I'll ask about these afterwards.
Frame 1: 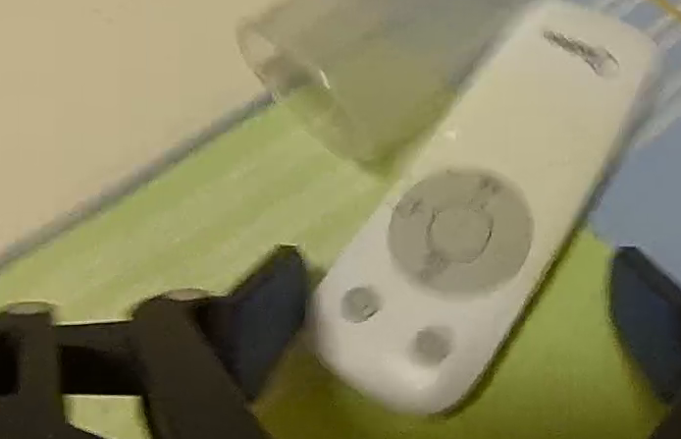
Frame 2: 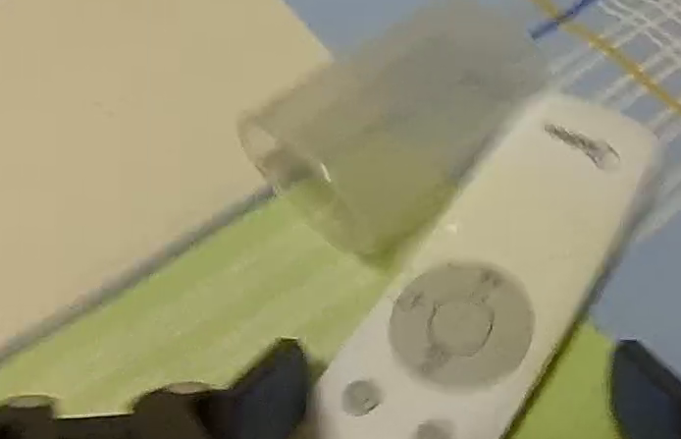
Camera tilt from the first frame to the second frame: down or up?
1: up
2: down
1
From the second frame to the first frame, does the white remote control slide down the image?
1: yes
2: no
2
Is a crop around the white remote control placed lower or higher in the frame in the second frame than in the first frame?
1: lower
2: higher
1
